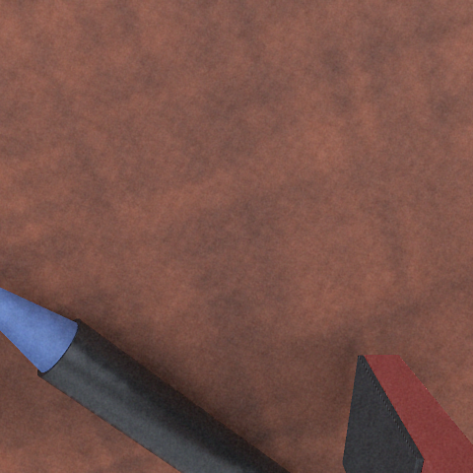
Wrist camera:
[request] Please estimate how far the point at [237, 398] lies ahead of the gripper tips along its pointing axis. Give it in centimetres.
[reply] 0.6 cm in the pointing direction.
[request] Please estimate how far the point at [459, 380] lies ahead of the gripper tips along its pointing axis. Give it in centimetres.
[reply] 0.6 cm in the pointing direction.
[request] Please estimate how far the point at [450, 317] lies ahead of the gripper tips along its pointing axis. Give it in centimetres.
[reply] 0.5 cm in the pointing direction.
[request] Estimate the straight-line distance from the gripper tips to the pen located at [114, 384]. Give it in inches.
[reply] I estimate 0.5 in.
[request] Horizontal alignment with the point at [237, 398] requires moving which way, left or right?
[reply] It's right for the point at [237, 398].
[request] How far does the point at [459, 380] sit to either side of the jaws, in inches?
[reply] Maybe 2.1 in to the right.
